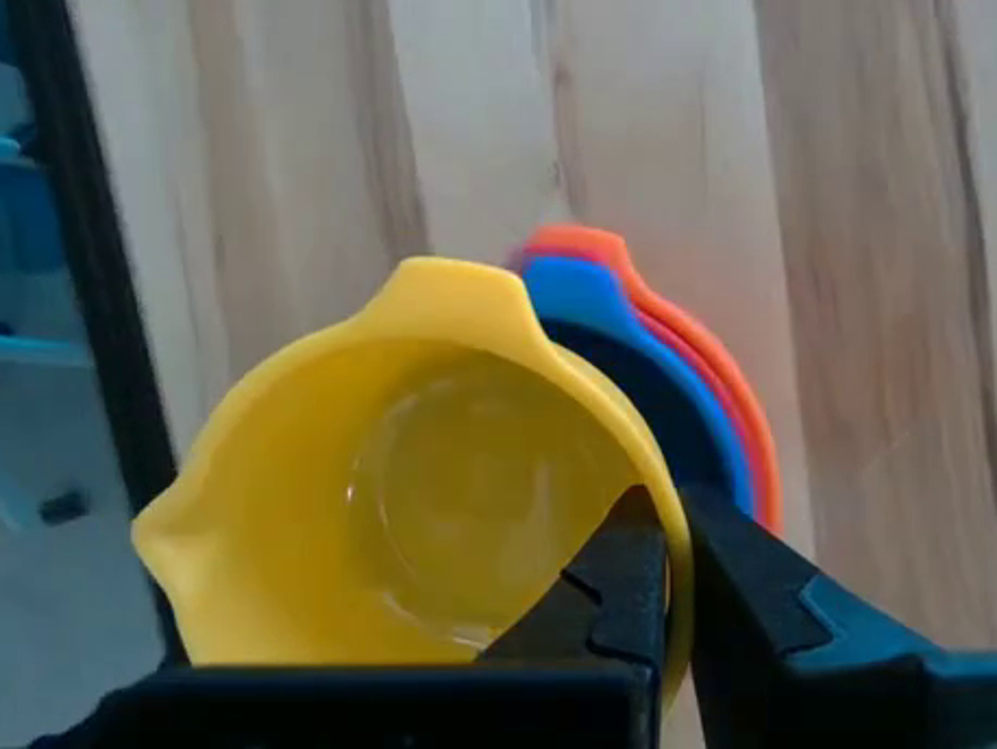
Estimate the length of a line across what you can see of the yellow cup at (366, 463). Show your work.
Physical span ≈ 6.9 cm
Edge pixels: (191, 451), (671, 486)
Span in the image = √((671 - 191)² + (486 - 451)²) = 481 px
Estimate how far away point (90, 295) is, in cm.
21.1
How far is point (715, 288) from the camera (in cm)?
17.2
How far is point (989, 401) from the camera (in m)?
0.163
